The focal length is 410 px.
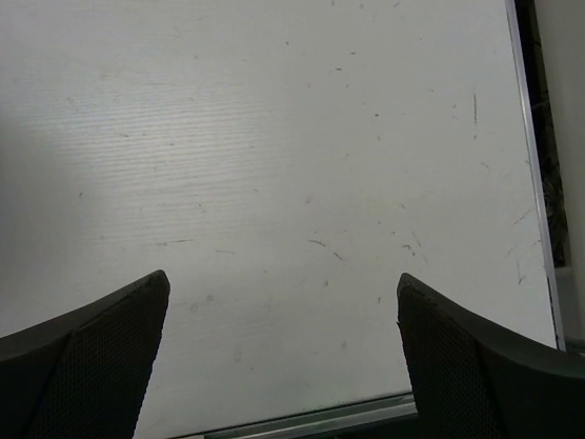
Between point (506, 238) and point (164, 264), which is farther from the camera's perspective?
point (506, 238)

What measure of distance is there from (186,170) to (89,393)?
0.27 m

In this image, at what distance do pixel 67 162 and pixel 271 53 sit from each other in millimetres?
194

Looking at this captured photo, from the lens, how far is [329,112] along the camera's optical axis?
0.38 meters

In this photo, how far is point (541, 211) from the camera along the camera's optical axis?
0.41m

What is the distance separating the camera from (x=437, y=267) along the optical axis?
380 mm

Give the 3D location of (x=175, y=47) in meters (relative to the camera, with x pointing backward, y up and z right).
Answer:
(-0.355, 0.145, -0.099)

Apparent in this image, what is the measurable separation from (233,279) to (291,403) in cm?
11.7

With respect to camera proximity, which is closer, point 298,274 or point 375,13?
point 298,274

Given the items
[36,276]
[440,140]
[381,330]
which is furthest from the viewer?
[440,140]

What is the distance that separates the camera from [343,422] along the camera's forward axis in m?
0.35

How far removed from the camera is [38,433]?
0.08 m

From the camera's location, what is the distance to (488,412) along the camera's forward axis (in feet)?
0.24

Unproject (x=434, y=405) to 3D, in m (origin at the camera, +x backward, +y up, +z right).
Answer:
(-0.104, -0.049, 0.037)

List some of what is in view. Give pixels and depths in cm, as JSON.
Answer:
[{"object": "metal rail", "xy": [309, 426], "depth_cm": 34.2}]

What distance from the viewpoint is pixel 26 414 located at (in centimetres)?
7.3

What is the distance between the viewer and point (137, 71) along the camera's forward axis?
1.139 feet

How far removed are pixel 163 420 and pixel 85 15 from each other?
1.099 feet
